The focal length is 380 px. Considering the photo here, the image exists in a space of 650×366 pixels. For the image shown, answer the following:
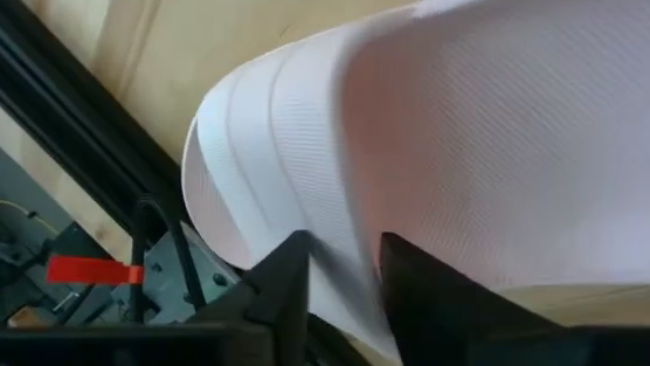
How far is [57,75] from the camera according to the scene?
191mm

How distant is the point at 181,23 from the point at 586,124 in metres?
0.145

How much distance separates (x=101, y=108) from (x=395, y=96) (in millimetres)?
168

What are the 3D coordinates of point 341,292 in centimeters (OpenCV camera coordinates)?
(0.5, 3.2, 10.9)

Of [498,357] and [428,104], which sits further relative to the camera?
[428,104]

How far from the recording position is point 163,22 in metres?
0.154

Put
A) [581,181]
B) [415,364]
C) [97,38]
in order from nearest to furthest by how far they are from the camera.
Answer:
[415,364]
[581,181]
[97,38]

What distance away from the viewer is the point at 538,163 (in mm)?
110

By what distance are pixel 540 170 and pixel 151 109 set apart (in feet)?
0.559

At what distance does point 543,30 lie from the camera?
91 millimetres

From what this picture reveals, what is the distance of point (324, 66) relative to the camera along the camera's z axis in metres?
0.084

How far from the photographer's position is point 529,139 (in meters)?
0.106

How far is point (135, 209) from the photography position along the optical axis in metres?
0.215

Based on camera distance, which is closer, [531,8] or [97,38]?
[531,8]

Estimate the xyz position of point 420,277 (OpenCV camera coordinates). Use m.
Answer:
(0.019, 0.019, 0.077)

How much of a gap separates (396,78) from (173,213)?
6.21 inches

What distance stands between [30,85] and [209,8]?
0.127m

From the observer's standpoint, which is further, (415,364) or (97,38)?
(97,38)

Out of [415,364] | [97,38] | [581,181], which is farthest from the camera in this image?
[97,38]

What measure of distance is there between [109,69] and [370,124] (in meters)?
0.150

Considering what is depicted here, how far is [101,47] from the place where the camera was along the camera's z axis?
0.582ft

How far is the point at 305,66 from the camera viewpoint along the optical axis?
0.090m

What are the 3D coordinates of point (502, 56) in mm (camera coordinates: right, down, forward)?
(44, -31, 95)
